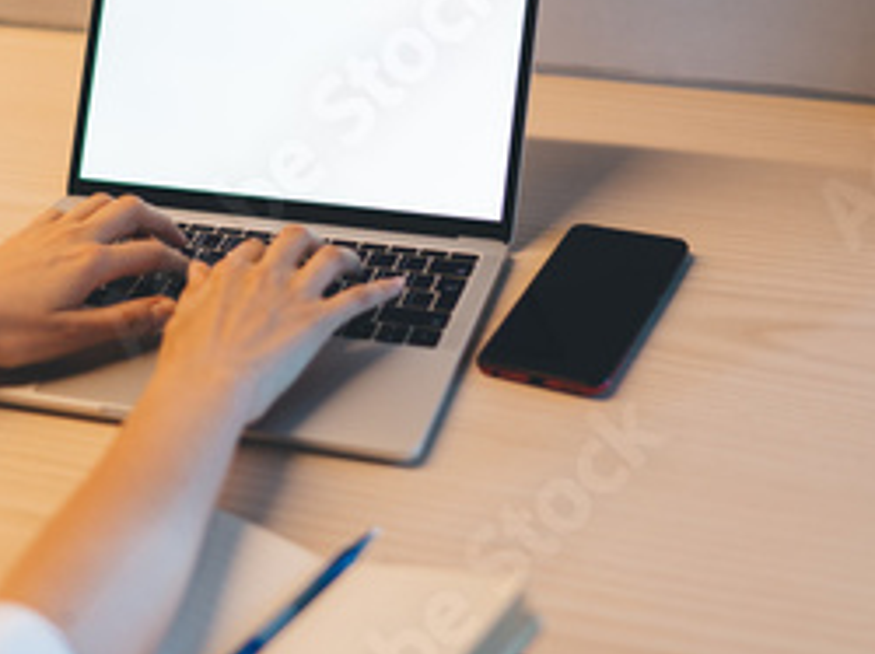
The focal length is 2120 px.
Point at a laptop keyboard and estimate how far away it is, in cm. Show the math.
Location: (376, 264)
Edge pixels: (92, 292), (460, 292)
Size in the image = 460 - 92 = 368 px
True size ≈ 23.1 cm
Depth = focal length * true size / size in the image = 2120 * 23.1 / 368 = 133.1 cm
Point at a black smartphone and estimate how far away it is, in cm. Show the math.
Location: (586, 309)
Edge pixels: (498, 375), (680, 239)
Size in the image = sqrt((680 - 498)^2 + (375 - 239)^2) = 227 px
True size ≈ 13.9 cm
Depth = focal length * true size / size in the image = 2120 * 13.9 / 227 = 129.8 cm
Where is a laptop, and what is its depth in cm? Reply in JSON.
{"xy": [306, 138], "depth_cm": 143.3}
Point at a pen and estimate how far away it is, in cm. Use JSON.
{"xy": [267, 631], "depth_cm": 104.2}
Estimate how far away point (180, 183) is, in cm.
145.9
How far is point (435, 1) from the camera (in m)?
1.416
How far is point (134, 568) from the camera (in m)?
1.037
